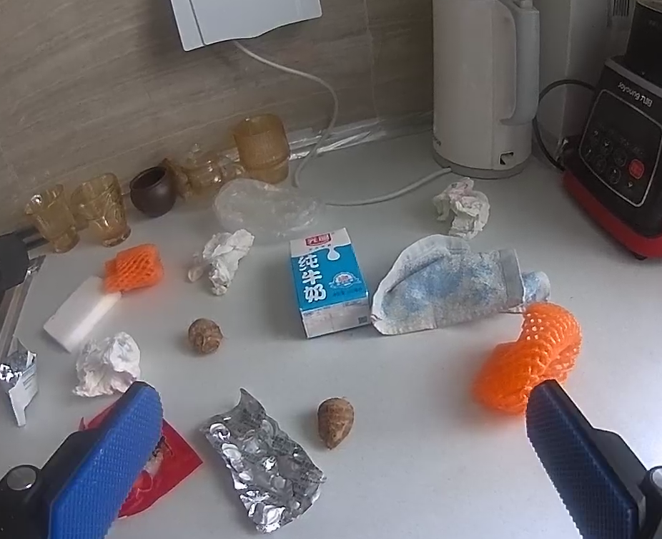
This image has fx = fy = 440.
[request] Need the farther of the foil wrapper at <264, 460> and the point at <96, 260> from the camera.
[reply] The point at <96, 260>
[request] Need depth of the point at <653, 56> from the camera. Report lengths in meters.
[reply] Roughly 0.326 m
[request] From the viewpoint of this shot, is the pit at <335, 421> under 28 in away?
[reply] Yes
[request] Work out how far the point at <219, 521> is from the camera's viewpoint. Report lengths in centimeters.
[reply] Roughly 29.5 cm
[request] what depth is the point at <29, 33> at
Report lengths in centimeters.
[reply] Roughly 44.1 cm
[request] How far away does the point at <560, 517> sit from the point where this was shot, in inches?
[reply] Roughly 9.9 in
